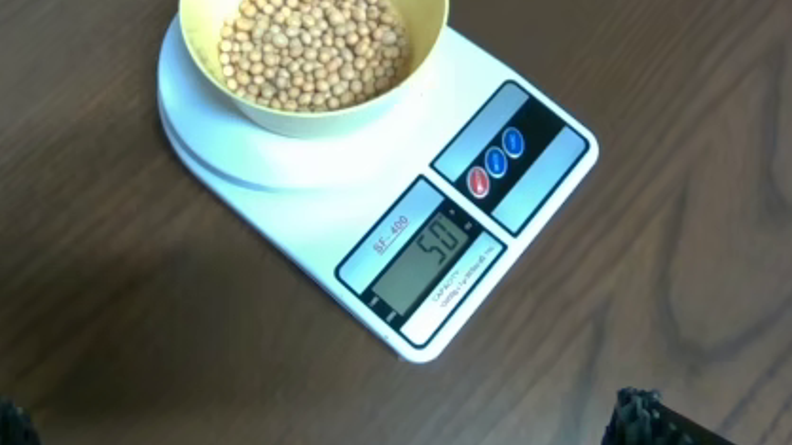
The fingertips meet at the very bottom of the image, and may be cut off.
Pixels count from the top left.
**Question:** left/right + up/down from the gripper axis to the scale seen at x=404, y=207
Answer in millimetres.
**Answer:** Move 40 mm to the right and 55 mm down.

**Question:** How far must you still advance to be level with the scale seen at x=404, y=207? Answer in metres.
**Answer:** I'd say 0.201 m.

